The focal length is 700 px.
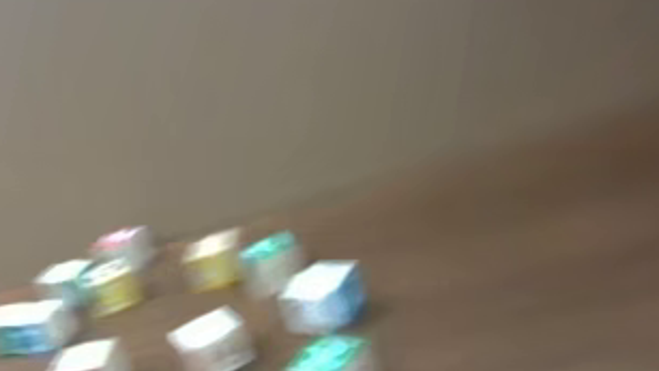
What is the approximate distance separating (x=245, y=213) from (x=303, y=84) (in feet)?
0.414

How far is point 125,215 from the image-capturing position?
61.8 cm

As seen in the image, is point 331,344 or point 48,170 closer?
point 331,344

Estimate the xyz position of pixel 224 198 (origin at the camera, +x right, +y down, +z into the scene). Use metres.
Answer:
(-0.096, 0.012, 0.624)

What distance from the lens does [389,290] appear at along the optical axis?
1.542 feet

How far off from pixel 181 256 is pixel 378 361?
0.251 meters

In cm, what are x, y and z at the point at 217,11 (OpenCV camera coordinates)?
(-9.1, -13.8, 56.3)

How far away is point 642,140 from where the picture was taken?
0.574 meters

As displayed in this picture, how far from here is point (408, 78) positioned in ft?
1.988

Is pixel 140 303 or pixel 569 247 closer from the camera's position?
pixel 569 247

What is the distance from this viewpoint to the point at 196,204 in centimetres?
62.3

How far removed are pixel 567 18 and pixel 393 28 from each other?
0.443 ft

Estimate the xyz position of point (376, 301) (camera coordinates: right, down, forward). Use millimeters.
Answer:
(29, 76, 460)

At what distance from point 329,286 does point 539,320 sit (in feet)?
0.390

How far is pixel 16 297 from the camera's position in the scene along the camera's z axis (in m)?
0.607

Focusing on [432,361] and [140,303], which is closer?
[432,361]

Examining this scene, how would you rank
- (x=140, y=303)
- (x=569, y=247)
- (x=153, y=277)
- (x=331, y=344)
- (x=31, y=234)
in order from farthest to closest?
(x=31, y=234), (x=153, y=277), (x=140, y=303), (x=569, y=247), (x=331, y=344)

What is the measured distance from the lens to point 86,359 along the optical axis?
421 millimetres

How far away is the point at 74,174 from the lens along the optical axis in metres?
0.597

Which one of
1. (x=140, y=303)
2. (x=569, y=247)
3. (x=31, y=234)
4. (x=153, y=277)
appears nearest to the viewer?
(x=569, y=247)

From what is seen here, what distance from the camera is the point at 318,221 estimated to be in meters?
0.587

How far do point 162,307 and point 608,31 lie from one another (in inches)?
16.33
